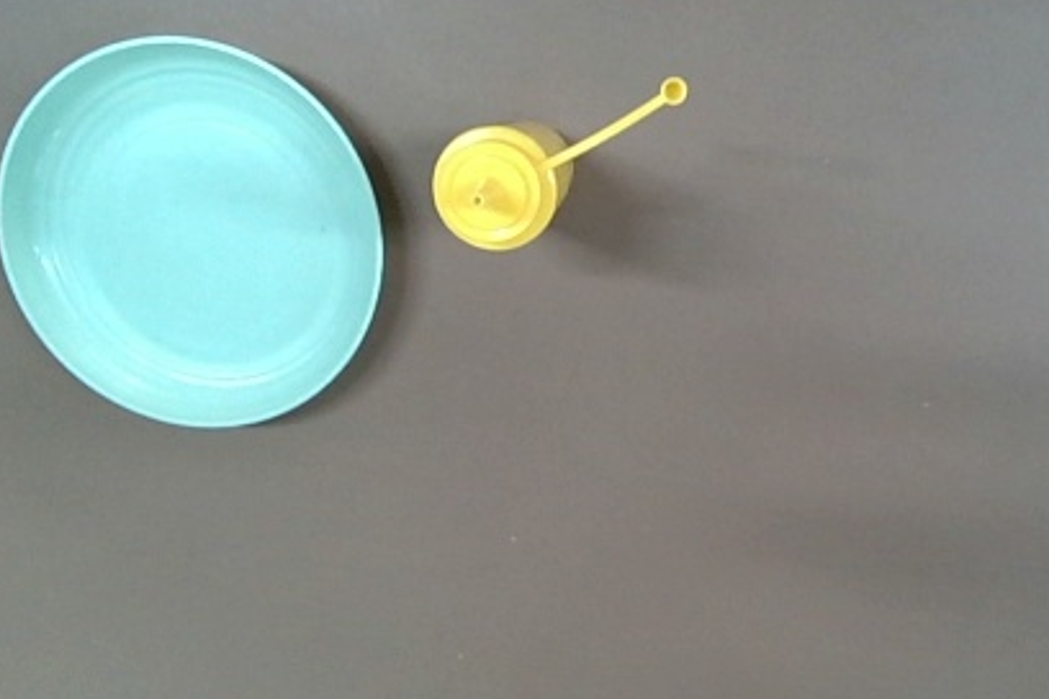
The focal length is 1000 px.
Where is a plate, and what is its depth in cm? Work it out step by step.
Location: (188, 214)
Edges: (188, 39), (188, 425)
Span in pixels = 425 − 39 = 386 px
Physical span ≈ 19.8 cm
Distance = focal length × physical span ÷ span in pixels = 1000 × 19.8 ÷ 386 = 51.3 cm
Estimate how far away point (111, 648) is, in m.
0.599
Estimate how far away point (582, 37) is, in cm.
49.9
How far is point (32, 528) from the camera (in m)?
0.579
